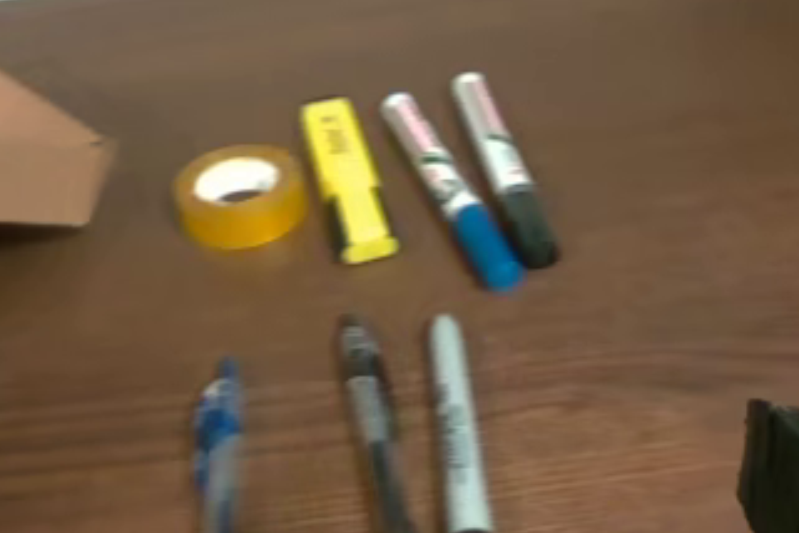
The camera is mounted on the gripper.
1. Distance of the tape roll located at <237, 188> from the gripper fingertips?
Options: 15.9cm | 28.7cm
28.7cm
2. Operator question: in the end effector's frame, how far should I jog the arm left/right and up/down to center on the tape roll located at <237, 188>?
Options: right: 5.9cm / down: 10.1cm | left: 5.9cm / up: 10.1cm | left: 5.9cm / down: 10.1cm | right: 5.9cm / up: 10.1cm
left: 5.9cm / down: 10.1cm
